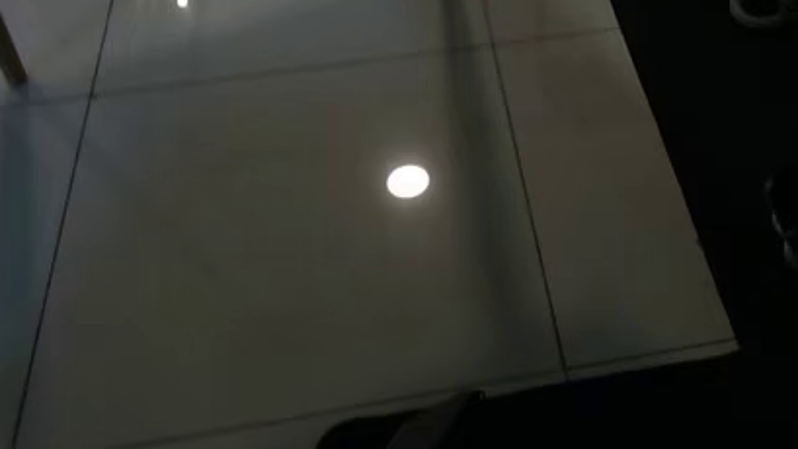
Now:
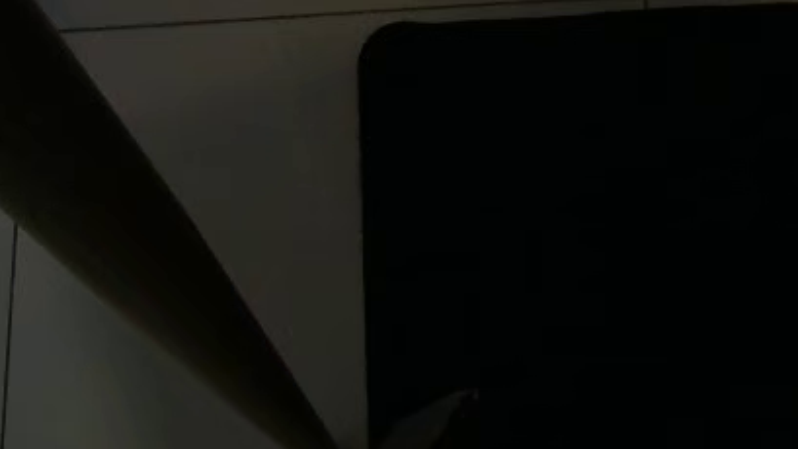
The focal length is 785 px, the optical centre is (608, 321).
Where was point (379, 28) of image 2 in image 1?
[332, 427]
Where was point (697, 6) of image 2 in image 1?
[610, 373]
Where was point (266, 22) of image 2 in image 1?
[230, 431]
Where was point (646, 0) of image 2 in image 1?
[566, 373]
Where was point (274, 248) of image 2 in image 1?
out of view
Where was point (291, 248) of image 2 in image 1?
out of view
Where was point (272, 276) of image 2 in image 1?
out of view
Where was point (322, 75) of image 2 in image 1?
out of view
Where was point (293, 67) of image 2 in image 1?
out of view
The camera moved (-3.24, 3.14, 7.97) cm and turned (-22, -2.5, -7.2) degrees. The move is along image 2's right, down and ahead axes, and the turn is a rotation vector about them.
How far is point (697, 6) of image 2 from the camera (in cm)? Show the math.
Same point in image 1: (610, 373)
Lens distortion: small
Corrected for the turn = (610, 373) rotated by (22, 2.5, 7.2) degrees = (659, 66)
Shift in y = 66 − 6 = 60 px
Pixels from centre = 66 − 321 = -255 px
Depth = (focal length × move down − pixels from centre × move ahead) / shift = (785 × 3.14 − (-255) × 7.97) / 60 = (2464.9 − (-2032.35)) / 60 = 4497.25 / 60 = 75.0 cm
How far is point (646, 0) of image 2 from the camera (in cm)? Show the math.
Same point in image 1: (566, 373)
Lens distortion: small
Corrected for the turn = (566, 373) rotated by (22, 2.5, 7.2) degrees = (613, 60)
Shift in y = 60 − 0 = 60 px
Pixels from centre = 60 − 321 = -261 px
Depth = (focal length × move down − pixels from centre × move ahead) / shift = (785 × 3.14 − (-261) × 7.97) / 60 = (2464.9 − (-2080.17)) / 60 = 4545.07 / 60 = 75.8 cm
